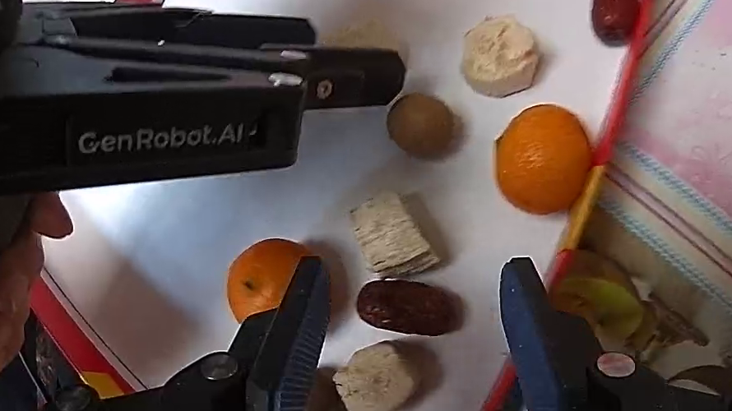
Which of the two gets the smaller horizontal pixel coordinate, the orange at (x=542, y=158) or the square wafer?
the square wafer
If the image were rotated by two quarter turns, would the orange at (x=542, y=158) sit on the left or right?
left
